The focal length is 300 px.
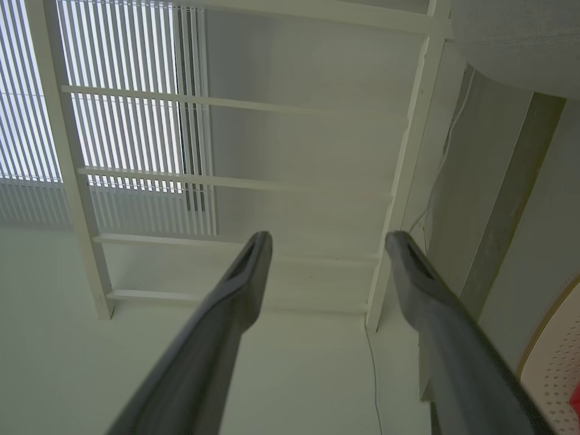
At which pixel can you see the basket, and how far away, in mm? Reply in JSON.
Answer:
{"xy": [569, 344], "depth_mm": 382}

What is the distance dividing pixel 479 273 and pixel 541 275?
18.5 centimetres

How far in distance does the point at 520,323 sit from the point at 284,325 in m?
0.632

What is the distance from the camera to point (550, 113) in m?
0.489

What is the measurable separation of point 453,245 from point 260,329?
0.615m

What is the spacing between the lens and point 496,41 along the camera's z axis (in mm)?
260

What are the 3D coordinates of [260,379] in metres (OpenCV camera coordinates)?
(-0.086, 0.481, 0.891)

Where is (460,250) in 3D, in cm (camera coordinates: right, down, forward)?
(41.1, 8.0, 67.5)

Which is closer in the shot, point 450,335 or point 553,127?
point 450,335

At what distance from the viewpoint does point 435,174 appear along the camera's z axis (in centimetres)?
78.7

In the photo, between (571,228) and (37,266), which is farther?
(37,266)

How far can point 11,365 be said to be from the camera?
3.001 feet

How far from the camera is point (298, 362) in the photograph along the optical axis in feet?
2.973

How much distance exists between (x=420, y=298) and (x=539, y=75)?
1.060 ft

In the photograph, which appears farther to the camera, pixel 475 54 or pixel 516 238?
pixel 516 238

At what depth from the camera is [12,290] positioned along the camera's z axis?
3.261 feet

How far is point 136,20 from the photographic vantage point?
0.706m

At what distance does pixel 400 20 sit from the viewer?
0.594 metres
